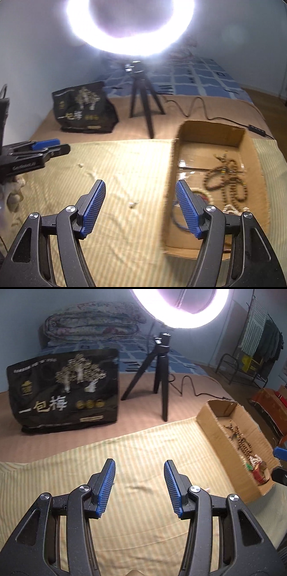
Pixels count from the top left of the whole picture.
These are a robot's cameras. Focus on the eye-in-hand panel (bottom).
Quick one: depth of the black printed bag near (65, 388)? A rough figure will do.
22 centimeters
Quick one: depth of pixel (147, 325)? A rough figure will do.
103 centimeters
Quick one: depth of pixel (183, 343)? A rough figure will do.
147 centimeters
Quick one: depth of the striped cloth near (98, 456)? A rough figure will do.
23 centimeters
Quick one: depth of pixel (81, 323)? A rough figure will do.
61 centimeters
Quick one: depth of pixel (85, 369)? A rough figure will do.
21 centimeters
